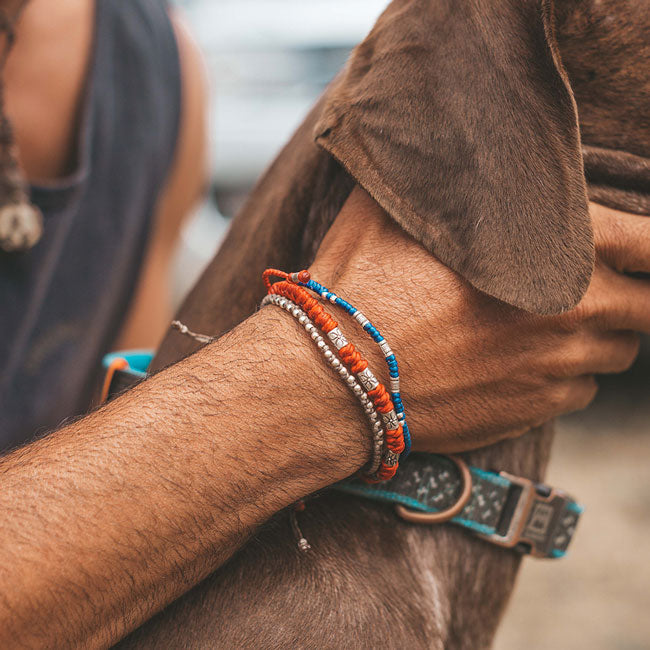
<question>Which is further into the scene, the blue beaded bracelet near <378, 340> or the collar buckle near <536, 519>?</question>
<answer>It's the collar buckle.</answer>
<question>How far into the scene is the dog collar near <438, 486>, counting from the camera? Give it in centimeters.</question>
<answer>Approximately 37.0 centimeters.</answer>
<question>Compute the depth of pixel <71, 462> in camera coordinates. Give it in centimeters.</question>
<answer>Close to 32.3 centimeters.</answer>
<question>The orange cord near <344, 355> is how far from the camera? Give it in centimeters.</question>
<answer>Around 32.8 centimeters.</answer>
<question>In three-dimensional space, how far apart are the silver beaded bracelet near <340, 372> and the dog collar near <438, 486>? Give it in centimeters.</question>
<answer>It's about 6.5 centimeters.</answer>
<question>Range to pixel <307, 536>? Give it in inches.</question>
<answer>That's 14.4 inches.</answer>
